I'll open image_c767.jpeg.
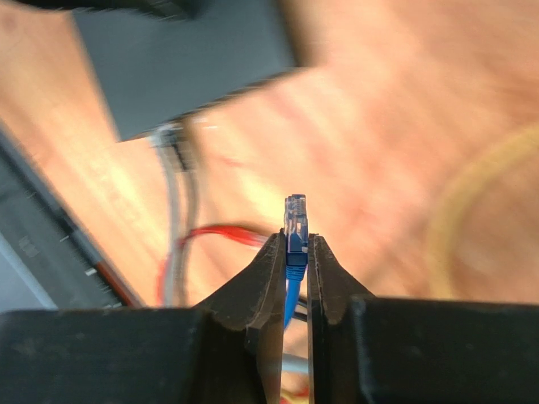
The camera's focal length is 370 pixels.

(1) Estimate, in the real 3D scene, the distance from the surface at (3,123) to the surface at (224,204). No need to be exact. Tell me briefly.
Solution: Somewhere around 296 mm.
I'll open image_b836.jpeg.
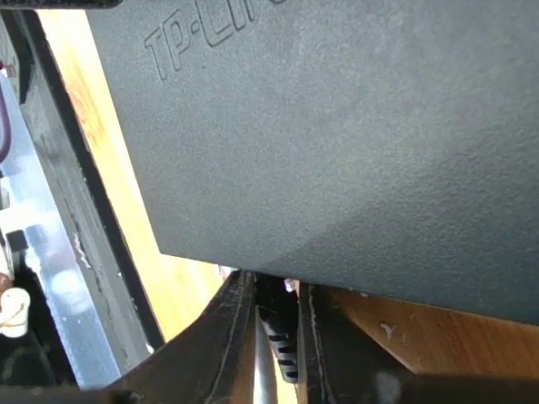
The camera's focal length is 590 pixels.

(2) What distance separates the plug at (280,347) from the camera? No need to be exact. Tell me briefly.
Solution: Around 147 mm.
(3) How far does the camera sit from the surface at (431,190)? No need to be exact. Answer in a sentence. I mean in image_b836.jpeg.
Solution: It's roughly 69 mm from the lens.
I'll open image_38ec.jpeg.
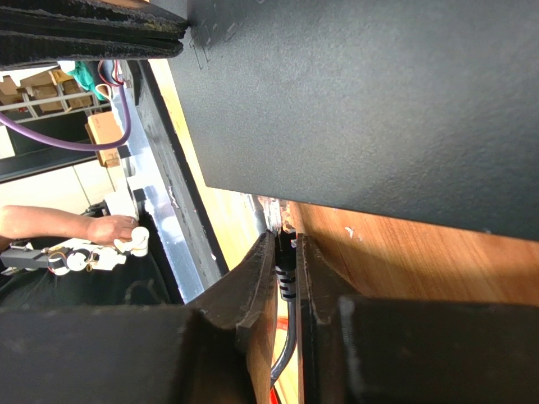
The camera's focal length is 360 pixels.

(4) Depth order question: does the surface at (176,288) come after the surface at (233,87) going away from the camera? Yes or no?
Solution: yes
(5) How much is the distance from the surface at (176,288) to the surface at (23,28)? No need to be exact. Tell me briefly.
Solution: 892 mm or so.
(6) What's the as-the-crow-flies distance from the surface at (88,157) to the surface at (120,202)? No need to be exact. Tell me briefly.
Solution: About 3437 mm.
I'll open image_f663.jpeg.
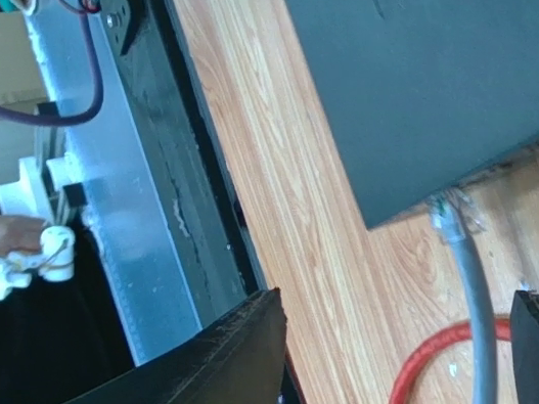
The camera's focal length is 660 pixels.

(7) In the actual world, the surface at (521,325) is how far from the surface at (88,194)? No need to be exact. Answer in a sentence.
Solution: It comes to 804 mm.
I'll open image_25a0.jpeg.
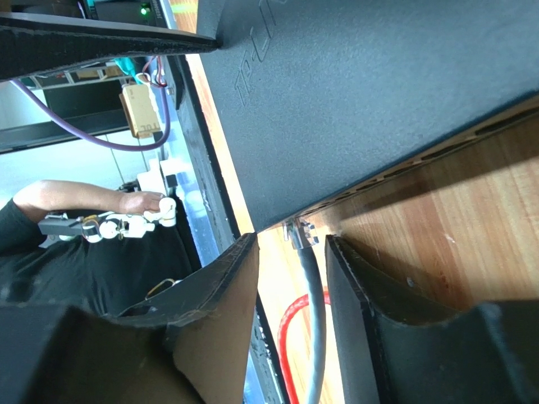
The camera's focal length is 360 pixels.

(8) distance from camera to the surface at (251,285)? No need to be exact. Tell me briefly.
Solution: 120 mm from the camera.
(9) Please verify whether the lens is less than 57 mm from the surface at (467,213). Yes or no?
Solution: no
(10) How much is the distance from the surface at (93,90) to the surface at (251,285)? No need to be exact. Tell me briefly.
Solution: approx 5120 mm
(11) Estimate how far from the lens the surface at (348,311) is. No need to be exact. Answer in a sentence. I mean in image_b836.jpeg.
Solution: The camera is 140 mm from the surface at (348,311).
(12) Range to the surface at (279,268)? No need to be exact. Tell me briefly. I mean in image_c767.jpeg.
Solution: Roughly 107 mm.
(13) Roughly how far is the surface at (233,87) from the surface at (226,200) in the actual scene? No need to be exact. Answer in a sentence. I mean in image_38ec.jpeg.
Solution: I'd say 141 mm.
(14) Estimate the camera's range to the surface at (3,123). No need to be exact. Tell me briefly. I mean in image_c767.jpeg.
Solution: Maybe 415 mm.
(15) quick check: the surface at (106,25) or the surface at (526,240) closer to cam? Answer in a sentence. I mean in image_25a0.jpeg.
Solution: The nearer one is the surface at (526,240).
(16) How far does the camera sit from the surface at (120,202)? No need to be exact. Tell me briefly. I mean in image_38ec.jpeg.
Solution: 1067 mm or so.
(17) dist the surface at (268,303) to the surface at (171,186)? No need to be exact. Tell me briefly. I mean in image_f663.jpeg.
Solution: 360 mm
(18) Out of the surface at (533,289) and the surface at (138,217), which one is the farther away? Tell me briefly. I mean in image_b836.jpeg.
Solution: Looks like the surface at (138,217).
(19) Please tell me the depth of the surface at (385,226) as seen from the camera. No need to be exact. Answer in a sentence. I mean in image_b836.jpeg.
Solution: I'd say 79 mm.
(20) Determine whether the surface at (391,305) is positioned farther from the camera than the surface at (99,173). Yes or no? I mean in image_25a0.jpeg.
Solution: no
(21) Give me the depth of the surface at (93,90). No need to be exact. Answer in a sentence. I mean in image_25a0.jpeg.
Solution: Its depth is about 4561 mm.
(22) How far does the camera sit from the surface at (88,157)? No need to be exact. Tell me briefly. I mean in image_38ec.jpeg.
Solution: Approximately 4081 mm.
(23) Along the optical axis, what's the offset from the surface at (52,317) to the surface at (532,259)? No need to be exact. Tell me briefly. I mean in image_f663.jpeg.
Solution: Close to -831 mm.
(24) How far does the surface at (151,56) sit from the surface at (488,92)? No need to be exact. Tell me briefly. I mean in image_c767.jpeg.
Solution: approx 204 mm
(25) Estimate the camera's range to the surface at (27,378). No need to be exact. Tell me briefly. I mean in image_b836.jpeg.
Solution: Around 891 mm.
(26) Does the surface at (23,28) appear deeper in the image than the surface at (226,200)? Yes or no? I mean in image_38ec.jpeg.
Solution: no
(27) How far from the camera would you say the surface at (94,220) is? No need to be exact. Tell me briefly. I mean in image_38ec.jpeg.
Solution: About 976 mm.
